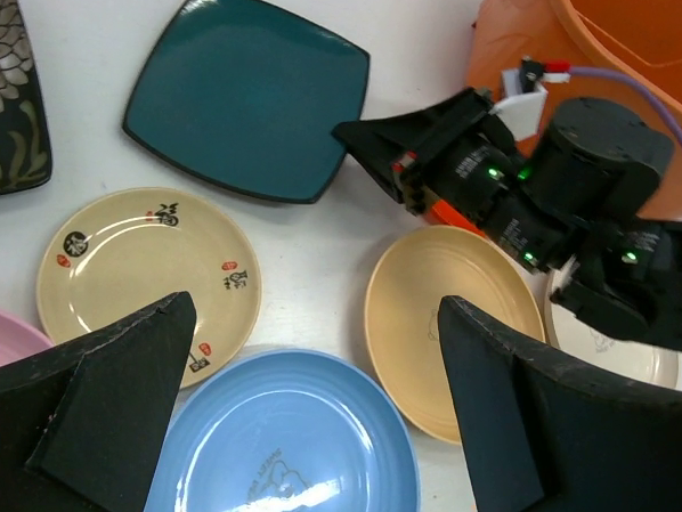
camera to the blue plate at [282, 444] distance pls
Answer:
13.0 inches
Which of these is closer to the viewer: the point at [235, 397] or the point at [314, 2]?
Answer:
The point at [235, 397]
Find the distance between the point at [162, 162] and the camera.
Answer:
14.3 inches
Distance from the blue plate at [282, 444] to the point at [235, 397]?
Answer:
2.0 inches
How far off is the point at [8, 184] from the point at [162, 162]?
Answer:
4.3 inches
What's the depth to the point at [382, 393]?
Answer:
13.9 inches
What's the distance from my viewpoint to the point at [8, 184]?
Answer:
11.5 inches
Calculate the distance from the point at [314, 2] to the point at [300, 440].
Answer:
17.6 inches
